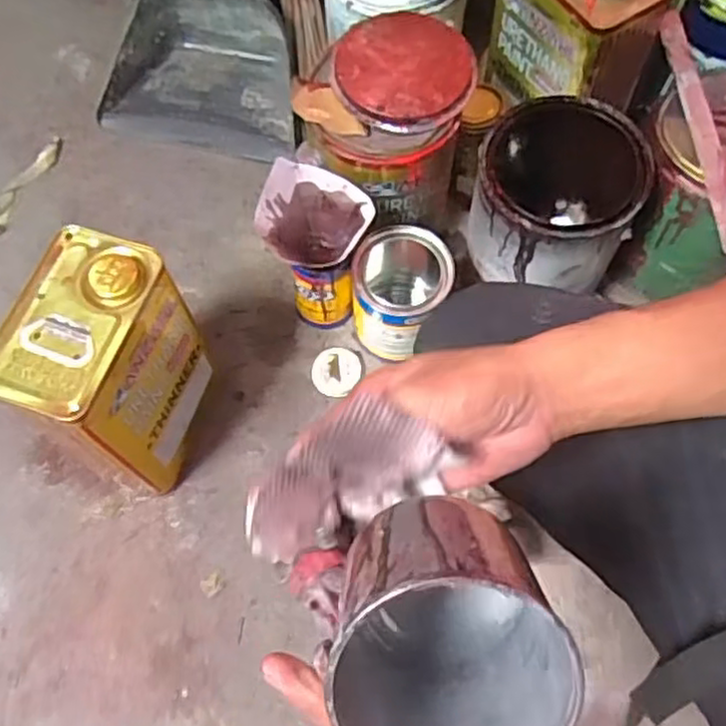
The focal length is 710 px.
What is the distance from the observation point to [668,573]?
454 mm

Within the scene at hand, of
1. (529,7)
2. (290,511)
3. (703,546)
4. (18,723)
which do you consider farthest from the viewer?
(529,7)

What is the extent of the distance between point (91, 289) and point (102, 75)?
0.544 metres

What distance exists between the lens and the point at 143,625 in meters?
0.724

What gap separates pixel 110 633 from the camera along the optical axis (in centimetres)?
71.9

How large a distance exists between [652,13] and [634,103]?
0.133 m

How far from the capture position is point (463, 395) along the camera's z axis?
1.181 feet

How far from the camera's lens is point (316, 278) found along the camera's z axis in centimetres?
76.3

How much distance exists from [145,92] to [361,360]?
0.481 meters

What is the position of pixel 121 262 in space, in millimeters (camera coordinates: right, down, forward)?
(-206, -84, 612)

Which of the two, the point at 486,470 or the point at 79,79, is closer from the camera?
the point at 486,470

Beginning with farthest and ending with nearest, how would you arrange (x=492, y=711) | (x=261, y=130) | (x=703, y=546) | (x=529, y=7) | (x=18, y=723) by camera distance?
(x=261, y=130), (x=529, y=7), (x=18, y=723), (x=703, y=546), (x=492, y=711)

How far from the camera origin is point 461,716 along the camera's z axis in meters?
0.258

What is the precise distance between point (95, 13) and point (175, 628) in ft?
2.792

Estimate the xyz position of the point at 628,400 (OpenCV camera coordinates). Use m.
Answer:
(0.143, 0.021, 0.385)

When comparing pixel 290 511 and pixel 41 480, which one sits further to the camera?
pixel 41 480

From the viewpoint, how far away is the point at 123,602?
733 millimetres

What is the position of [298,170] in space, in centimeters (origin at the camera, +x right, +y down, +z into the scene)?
(-6.6, -19.5, 74.1)

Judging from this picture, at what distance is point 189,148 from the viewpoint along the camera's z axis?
3.103 feet

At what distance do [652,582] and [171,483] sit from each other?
19.37 inches

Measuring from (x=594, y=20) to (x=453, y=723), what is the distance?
0.666 meters

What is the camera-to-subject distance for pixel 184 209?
92.3cm

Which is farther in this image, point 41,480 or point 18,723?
point 41,480
